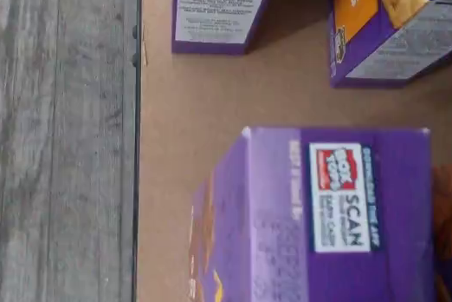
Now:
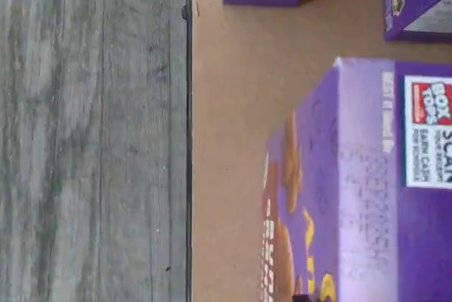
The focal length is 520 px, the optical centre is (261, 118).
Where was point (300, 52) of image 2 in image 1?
[248, 99]
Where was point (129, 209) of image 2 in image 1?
[78, 259]
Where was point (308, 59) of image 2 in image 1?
[256, 105]
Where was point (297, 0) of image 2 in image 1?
[244, 48]
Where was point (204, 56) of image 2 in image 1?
[153, 104]
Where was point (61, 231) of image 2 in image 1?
[7, 283]
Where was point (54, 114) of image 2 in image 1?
[3, 163]
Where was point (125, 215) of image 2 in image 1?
[74, 266]
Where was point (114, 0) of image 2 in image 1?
[68, 48]
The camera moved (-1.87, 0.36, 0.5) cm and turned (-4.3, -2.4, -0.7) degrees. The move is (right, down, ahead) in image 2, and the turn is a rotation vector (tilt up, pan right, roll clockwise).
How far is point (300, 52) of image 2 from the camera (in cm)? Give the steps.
Match in image 1: (248, 99)
Lens distortion: small
With the camera's turn undone = (248, 99) rotated by (4.3, 2.4, 0.7) degrees = (270, 60)
Shift in x = 270 - 300 = -30 px
Pixels from centre = 270 - 261 = 9 px
Depth = (focal length * move right - pixels from centre * move ahead) / shift = (520 * (-1.87) - 9 * 0.5) / (-30) = (-972.4 - 4.5) / (-30) = -976.9 / (-30) = 32.6 cm
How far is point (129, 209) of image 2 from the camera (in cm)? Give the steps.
Match in image 1: (78, 259)
Lens distortion: small
With the camera's turn undone = (78, 259) rotated by (4.3, 2.4, 0.7) degrees = (104, 214)
Shift in x = 104 - 129 = -25 px
Pixels from centre = 104 - 261 = -157 px
Depth = (focal length * move right - pixels from centre * move ahead) / shift = (520 * (-1.87) - (-157) * 0.5) / (-25) = (-972.4 - (-78.5)) / (-25) = -893.9 / (-25) = 35.8 cm
